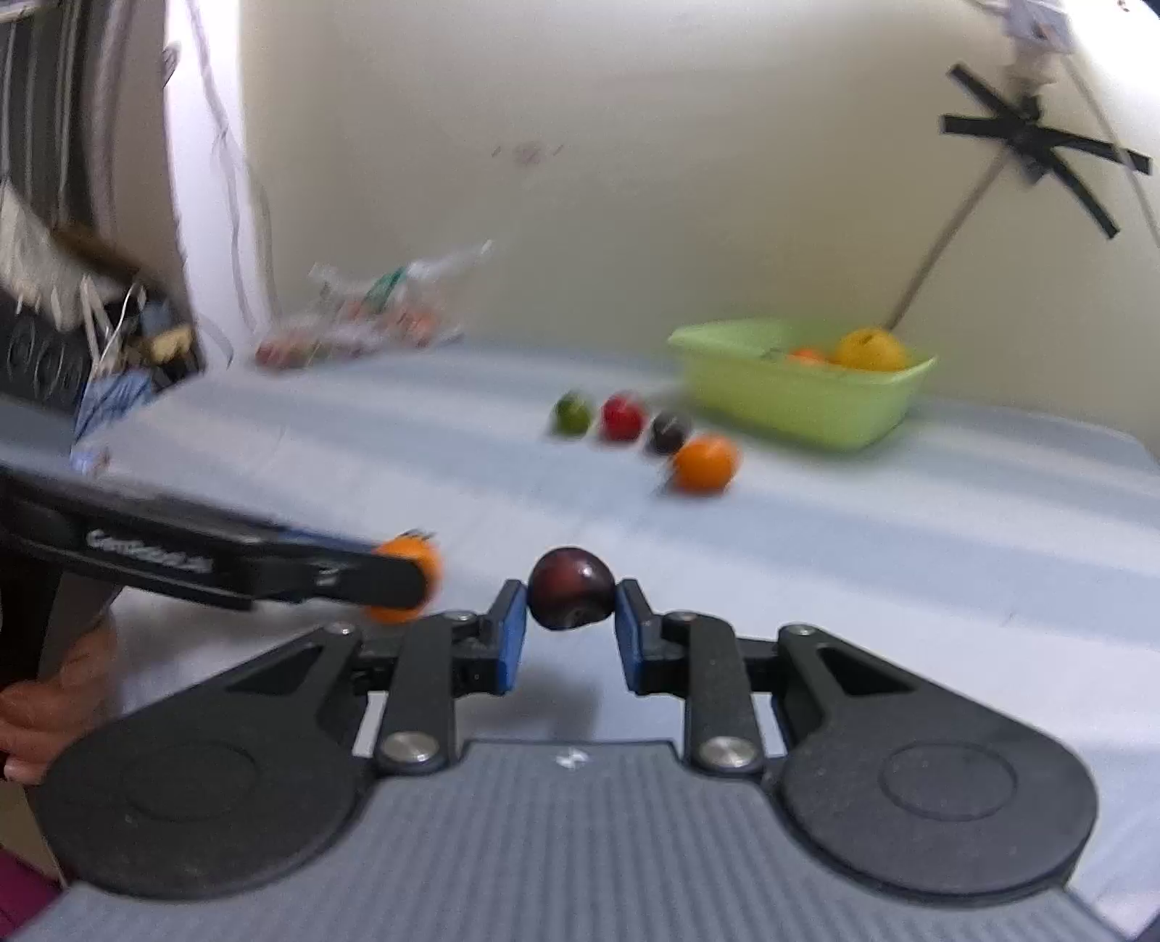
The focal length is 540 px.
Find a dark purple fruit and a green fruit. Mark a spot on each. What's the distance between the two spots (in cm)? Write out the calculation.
Dark purple fruit: pixel (571, 595), depth ≈ 13.7 cm
Green fruit: pixel (571, 414), depth ≈ 34.8 cm
Offset in the image plane ≈ 6.7 cm
Depth offset = 34.8 − 13.7 = 21.1 cm
Total distance = √(offset in the image plane² + depth offset²) = √(6.7² + 21.1²) = 22.1 cm
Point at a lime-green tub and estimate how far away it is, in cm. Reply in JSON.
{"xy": [798, 403], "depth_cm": 30.9}
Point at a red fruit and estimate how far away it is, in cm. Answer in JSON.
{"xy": [622, 416], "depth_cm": 33.1}
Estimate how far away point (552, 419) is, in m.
0.391
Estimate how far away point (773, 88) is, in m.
0.369
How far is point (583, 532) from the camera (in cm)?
25.6
